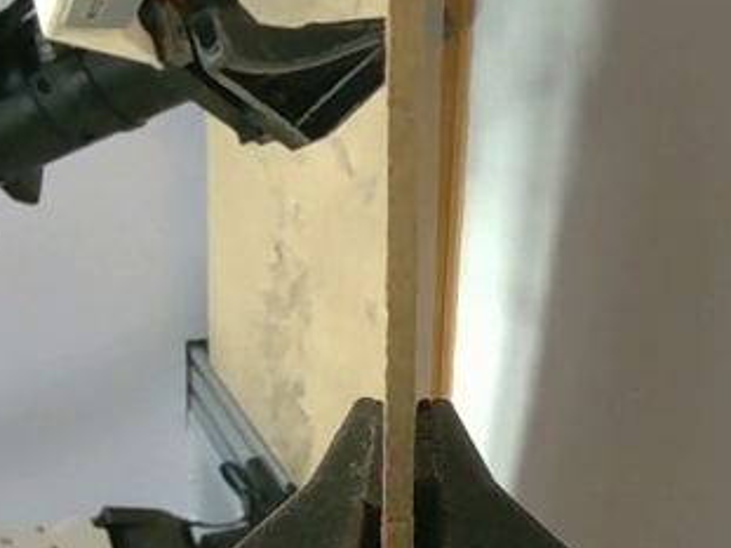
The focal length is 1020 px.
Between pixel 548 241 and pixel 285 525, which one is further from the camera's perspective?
pixel 548 241

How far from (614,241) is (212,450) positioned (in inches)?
24.37

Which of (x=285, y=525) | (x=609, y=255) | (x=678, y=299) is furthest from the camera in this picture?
(x=609, y=255)

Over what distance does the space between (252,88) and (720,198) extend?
6.93 inches

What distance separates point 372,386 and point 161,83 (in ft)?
0.845

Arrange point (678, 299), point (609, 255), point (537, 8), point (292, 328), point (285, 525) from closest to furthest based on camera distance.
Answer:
point (285, 525) < point (678, 299) < point (609, 255) < point (537, 8) < point (292, 328)

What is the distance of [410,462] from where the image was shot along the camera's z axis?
10.1 centimetres

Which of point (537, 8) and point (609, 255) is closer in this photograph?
point (609, 255)

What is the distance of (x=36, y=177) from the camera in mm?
447

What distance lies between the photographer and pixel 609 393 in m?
0.386

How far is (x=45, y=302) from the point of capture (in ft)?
2.953

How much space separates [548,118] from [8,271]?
60.4cm

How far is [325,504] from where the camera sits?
9.9cm

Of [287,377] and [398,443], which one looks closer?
[398,443]

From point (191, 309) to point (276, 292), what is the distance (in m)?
0.240

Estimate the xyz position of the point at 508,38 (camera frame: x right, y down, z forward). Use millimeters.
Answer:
(61, -98, 429)

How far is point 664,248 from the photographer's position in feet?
1.147

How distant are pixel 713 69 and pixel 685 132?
23 mm

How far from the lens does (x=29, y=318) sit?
89.8 cm

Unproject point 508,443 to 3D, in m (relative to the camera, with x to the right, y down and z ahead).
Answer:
(0.066, 0.077, 0.460)

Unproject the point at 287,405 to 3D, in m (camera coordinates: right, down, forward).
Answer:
(-0.055, 0.096, 0.744)

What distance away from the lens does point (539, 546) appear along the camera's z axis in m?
0.088

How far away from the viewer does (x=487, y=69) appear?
0.445 m
